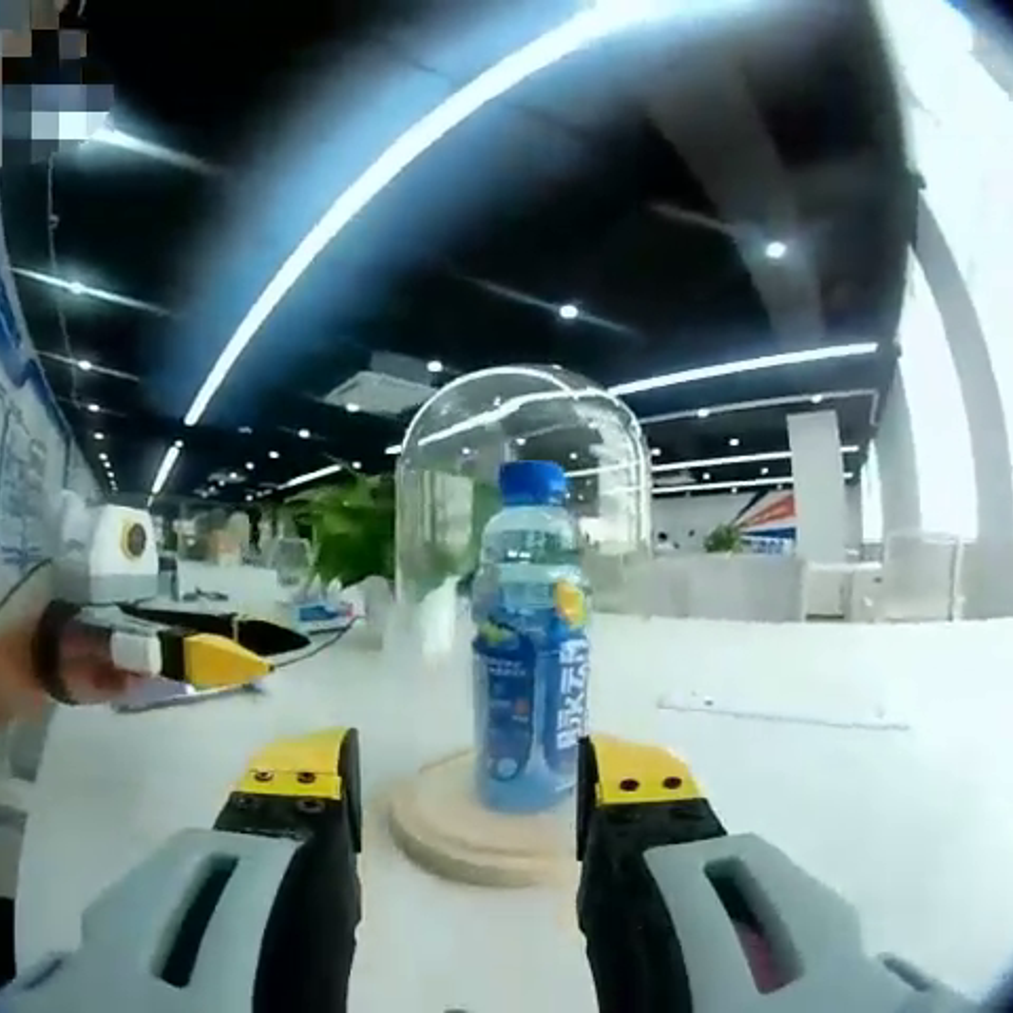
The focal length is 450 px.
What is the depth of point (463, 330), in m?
3.518
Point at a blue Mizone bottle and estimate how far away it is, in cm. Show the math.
Pixel: (528, 638)
Endpoints: (473, 637), (587, 637)
Apparent span = 587 - 473 = 114 px
Physical span ~ 6.3 cm
Depth = focal length * physical span / apparent span = 450 * 6.3 / 114 = 24.9 cm
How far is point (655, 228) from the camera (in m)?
2.248
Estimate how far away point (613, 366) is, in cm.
391.1
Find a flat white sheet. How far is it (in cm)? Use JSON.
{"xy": [788, 712], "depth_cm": 33.8}
